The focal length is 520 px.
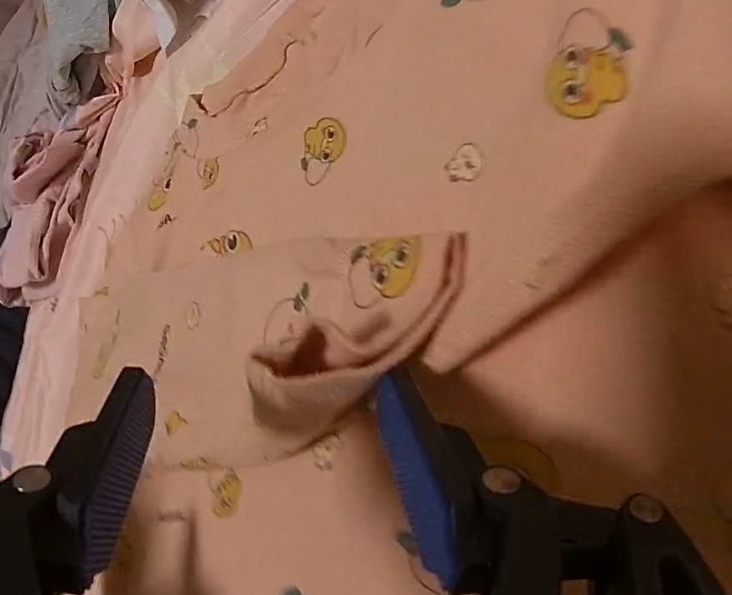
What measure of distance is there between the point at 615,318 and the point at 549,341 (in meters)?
0.02

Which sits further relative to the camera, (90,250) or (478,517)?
(90,250)

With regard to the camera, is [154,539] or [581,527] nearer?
[581,527]

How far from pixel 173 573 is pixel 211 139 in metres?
0.22

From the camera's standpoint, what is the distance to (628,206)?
0.324 feet

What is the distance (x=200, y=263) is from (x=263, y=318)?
0.06 meters

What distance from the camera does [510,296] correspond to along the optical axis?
119 millimetres

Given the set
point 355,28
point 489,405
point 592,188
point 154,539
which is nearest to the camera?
point 592,188

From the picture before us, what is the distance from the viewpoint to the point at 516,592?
61 mm

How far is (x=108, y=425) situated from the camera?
0.09 meters

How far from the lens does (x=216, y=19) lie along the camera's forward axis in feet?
0.98

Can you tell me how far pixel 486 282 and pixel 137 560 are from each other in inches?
9.01

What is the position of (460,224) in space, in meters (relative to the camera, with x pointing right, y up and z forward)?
(0.026, 0.020, 0.140)

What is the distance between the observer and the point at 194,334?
21.5 centimetres

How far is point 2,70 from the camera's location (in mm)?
747

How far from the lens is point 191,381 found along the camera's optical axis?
0.21m

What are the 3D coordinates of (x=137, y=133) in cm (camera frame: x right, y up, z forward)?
(-17.3, 12.6, 35.2)

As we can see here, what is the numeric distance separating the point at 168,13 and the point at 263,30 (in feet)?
0.38

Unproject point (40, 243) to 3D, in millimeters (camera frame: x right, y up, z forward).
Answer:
(-318, 49, 433)

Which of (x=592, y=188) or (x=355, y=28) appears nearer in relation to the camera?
(x=592, y=188)

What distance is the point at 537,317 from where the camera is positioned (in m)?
0.12

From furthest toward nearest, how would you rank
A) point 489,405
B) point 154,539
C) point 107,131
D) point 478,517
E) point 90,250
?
1. point 107,131
2. point 90,250
3. point 154,539
4. point 489,405
5. point 478,517
